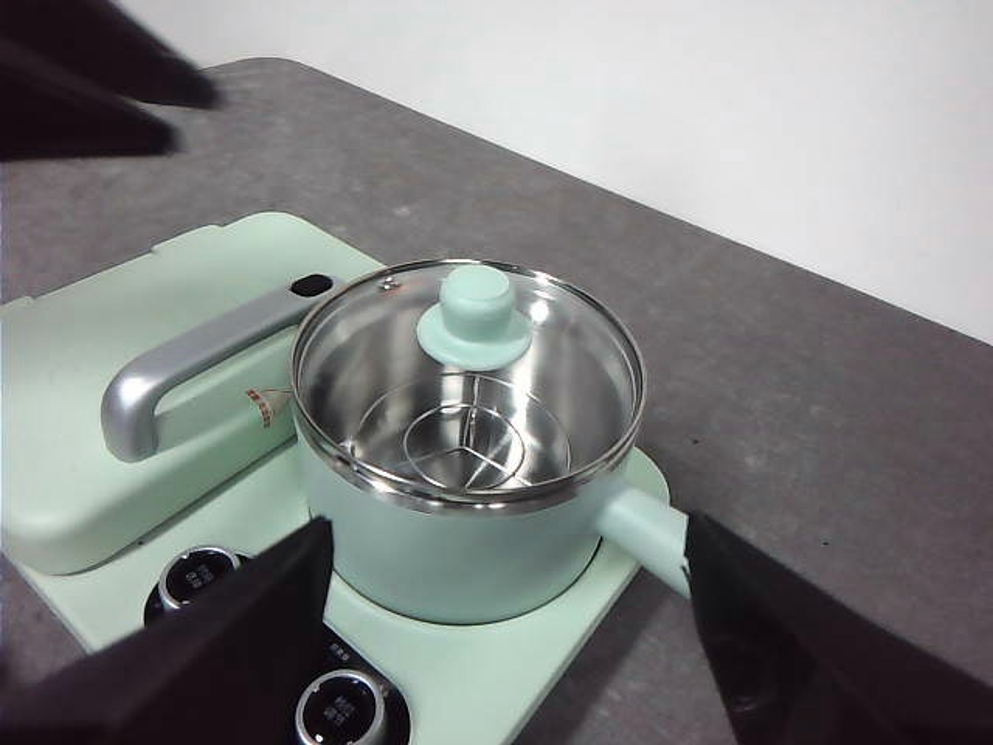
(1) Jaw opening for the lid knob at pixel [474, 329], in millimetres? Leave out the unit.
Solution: 43
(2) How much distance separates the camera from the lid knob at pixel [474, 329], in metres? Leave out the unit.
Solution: 0.282
